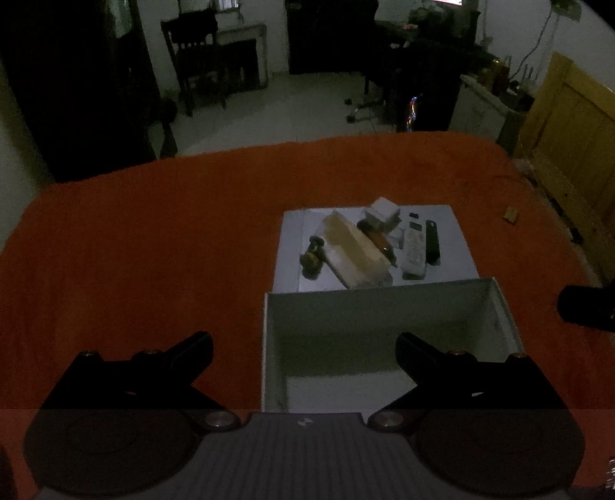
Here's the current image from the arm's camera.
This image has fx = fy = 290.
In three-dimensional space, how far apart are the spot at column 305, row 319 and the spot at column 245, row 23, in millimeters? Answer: Somewhere around 3122 millimeters.
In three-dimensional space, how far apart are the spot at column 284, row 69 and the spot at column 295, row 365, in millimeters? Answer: Somewhere around 3154 millimeters.
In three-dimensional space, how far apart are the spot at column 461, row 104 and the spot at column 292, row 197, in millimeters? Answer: Somewhere around 1011 millimeters.
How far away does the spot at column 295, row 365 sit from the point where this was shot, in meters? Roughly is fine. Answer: Maybe 0.44 meters.
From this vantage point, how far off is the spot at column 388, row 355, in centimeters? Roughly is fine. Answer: Approximately 45 centimeters.
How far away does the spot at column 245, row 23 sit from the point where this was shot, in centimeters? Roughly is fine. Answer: The depth is 212 centimeters.
